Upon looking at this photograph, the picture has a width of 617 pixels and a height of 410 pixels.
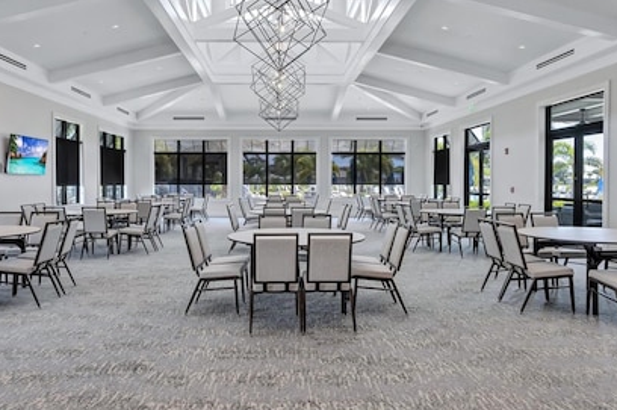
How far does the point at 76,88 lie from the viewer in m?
11.2

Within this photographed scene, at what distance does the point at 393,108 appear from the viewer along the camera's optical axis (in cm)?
1526

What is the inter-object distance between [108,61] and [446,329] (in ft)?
29.0

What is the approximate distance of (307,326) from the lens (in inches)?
168

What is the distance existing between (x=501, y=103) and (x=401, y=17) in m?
4.88

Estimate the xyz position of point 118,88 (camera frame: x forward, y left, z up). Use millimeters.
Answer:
(12718, 5232, 3202)

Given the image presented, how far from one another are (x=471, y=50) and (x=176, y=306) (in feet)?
25.3

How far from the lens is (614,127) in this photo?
24.9ft

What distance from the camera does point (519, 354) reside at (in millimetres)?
3658

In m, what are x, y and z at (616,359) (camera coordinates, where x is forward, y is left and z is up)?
(3.59, -2.20, -1.11)

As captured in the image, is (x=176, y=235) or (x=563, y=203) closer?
(x=563, y=203)

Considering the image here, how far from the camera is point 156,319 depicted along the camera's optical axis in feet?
14.3

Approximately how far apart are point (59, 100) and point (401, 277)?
8.91m

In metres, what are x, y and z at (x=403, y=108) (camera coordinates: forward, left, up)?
(15.51, -3.03, 3.15)

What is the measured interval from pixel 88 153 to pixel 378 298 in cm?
1007

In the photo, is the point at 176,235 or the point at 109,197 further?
the point at 109,197

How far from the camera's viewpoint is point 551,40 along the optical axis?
8319 mm

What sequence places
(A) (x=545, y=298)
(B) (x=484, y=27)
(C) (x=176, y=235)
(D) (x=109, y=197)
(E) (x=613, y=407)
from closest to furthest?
(E) (x=613, y=407) < (A) (x=545, y=298) < (B) (x=484, y=27) < (C) (x=176, y=235) < (D) (x=109, y=197)

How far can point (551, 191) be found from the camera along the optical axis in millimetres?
9555

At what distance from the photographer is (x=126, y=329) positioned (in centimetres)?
410

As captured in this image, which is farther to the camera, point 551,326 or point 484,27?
point 484,27

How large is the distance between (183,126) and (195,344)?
44.9ft

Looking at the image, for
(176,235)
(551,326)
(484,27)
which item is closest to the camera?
(551,326)
